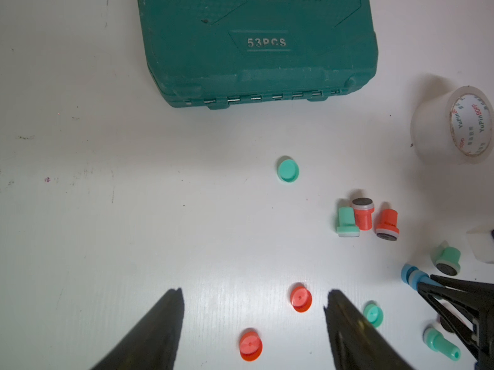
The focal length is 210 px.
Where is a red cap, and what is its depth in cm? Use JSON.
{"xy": [250, 343], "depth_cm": 24.1}
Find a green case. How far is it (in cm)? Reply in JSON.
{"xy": [234, 49], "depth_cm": 19.5}
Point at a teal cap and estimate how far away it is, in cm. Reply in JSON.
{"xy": [288, 171], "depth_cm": 25.9}
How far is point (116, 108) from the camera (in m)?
0.218
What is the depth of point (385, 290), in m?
0.291
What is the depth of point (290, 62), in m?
0.208
